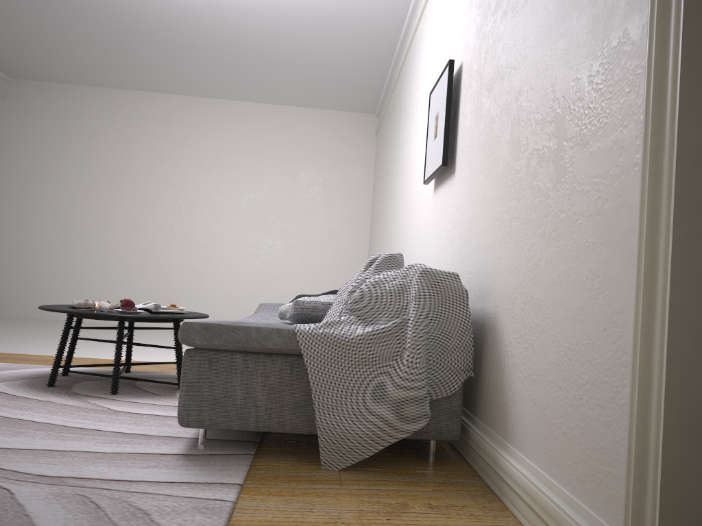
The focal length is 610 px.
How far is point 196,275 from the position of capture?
8339mm

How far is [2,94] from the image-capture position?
26.6 feet

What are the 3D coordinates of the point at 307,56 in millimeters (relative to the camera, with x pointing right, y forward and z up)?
(-749, 6698, 2287)

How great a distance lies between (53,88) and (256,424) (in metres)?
7.79

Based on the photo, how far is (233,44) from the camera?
652 centimetres

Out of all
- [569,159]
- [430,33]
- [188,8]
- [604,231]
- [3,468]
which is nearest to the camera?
[604,231]

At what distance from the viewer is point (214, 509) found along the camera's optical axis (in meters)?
1.70

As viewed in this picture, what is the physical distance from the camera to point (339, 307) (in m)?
2.71

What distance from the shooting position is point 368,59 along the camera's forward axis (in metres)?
6.65

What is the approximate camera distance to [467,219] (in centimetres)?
282

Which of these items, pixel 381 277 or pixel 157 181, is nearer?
pixel 381 277

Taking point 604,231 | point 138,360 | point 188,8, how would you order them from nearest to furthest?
point 604,231, point 138,360, point 188,8

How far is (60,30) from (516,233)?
628 cm

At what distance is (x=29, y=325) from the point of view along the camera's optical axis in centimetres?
705

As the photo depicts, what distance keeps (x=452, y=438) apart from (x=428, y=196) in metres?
1.96

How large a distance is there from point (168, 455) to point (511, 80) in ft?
6.17

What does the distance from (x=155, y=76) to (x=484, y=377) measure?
6867mm

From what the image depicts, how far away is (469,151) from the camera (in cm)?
290

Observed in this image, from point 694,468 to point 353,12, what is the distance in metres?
5.24

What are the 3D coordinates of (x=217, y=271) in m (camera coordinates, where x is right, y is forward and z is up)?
(-2.17, 8.37, -0.11)

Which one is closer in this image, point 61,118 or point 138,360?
point 138,360

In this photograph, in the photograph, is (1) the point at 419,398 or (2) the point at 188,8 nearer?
(1) the point at 419,398

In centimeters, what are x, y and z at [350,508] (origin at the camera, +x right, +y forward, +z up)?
(-7, 182, -73)
